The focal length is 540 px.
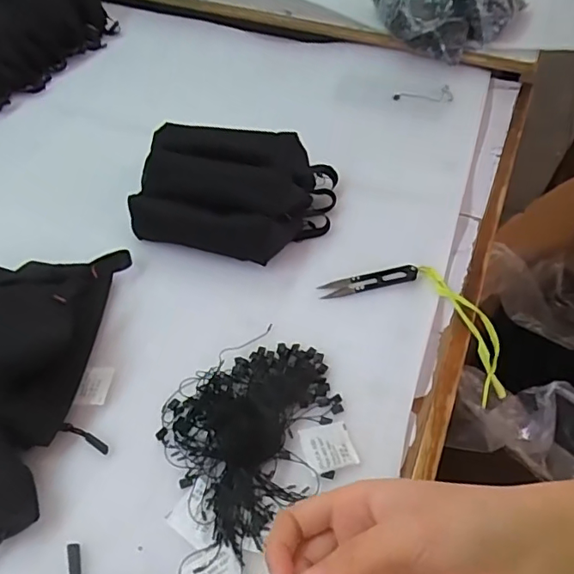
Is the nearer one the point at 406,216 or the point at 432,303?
the point at 432,303

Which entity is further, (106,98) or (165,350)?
(106,98)

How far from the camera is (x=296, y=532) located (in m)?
0.28

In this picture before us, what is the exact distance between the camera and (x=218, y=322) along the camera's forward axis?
52.9 cm

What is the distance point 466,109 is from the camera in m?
0.79

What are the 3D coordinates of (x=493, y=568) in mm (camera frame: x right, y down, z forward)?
(99, 134, 259)

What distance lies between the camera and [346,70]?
0.82m

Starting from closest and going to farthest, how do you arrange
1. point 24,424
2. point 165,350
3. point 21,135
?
point 24,424 < point 165,350 < point 21,135

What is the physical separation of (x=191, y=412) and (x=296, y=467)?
9.8 cm

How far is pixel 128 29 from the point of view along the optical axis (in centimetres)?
92.1

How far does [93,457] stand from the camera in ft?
1.45

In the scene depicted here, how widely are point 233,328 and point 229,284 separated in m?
0.05

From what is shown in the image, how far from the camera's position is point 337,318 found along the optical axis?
536 millimetres

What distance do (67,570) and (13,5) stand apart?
0.81 metres

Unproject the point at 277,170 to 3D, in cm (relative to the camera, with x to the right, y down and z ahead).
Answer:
(-1.0, -12.4, 57.6)

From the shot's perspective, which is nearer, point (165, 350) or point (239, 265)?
point (165, 350)

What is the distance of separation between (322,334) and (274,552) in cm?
27.6

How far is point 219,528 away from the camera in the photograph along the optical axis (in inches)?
15.89

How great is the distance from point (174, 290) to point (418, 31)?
1.791 feet

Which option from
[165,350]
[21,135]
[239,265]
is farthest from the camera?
[21,135]

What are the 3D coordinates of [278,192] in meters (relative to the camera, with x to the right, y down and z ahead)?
(-0.009, -0.101, 0.578)

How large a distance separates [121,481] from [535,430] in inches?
16.19

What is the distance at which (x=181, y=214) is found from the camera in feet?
1.92
